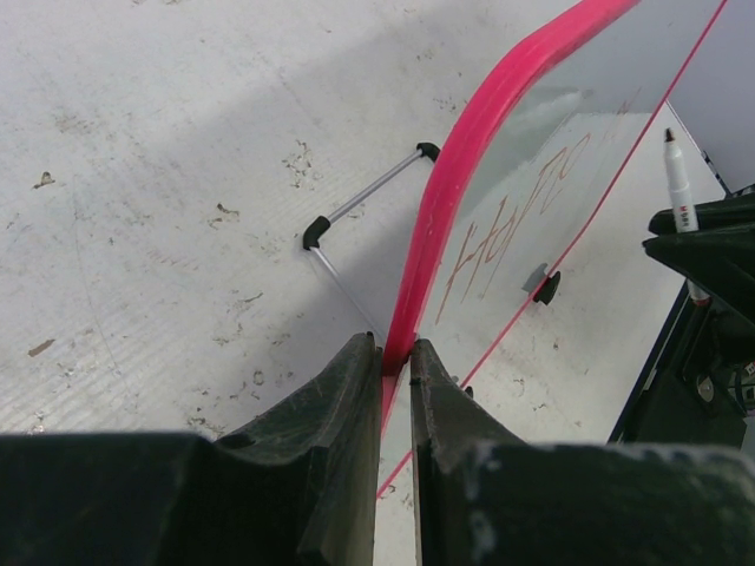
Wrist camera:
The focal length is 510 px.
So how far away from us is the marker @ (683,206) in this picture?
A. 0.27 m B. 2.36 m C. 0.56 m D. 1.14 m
A. 0.27 m

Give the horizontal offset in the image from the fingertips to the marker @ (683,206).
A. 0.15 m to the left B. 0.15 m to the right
B. 0.15 m to the right

